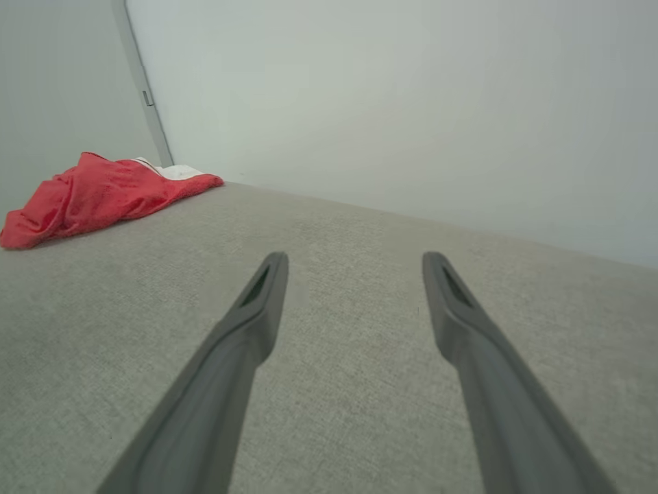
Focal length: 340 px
The point at (49, 390) is how far from the camera? -> 20.8 centimeters.
Looking at this photo, what's the depth of the point at (562, 97)? -> 38.6 centimeters.
distance camera the point at (42, 322) -> 26.2 centimeters.
What's the camera's distance to the point at (297, 60)? -> 57.5 centimeters.
What's the as-the-crow-flies distance from the point at (297, 60) to the point at (49, 390)? -> 56.2 centimeters.
